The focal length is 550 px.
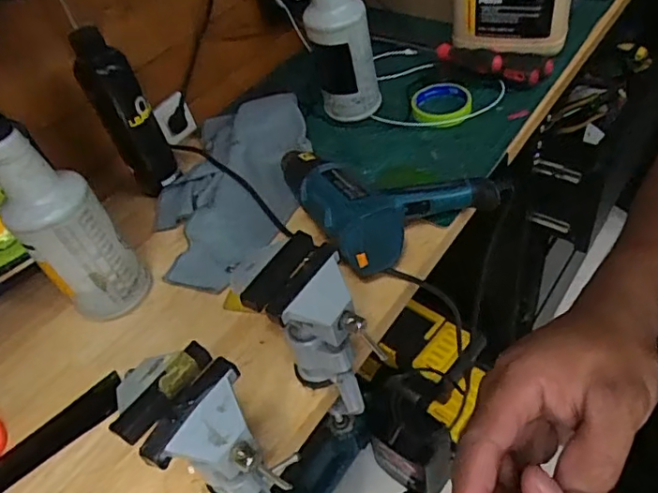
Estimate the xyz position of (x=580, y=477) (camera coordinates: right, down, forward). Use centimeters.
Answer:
(10.5, 9.6, 21.8)

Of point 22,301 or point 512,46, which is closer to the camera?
point 22,301

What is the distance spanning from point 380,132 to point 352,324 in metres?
0.416

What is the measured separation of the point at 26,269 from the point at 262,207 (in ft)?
0.915

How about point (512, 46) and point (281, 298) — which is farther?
point (512, 46)

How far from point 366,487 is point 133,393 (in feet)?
3.014

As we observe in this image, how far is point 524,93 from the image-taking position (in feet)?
2.531

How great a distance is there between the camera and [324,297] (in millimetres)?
428

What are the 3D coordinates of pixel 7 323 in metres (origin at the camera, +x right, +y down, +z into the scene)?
(-0.361, 0.088, 0.651)

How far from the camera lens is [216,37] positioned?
88.1 cm

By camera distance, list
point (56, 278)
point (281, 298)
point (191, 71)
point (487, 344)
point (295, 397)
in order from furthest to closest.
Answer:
1. point (487, 344)
2. point (191, 71)
3. point (56, 278)
4. point (295, 397)
5. point (281, 298)

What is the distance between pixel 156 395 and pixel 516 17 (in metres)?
0.715

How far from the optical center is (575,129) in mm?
1007

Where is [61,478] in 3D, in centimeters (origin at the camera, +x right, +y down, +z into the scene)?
(-24.1, 21.1, 51.6)

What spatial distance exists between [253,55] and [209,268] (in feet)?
1.518

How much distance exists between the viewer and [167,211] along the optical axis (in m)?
0.729

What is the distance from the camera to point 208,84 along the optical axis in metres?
0.955

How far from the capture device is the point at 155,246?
2.353ft

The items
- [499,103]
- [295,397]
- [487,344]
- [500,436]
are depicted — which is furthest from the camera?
[487,344]

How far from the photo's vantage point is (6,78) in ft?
2.223

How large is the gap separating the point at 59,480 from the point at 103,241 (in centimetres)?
22.9

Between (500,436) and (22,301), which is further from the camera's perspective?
(22,301)

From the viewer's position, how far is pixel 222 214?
71.6 cm
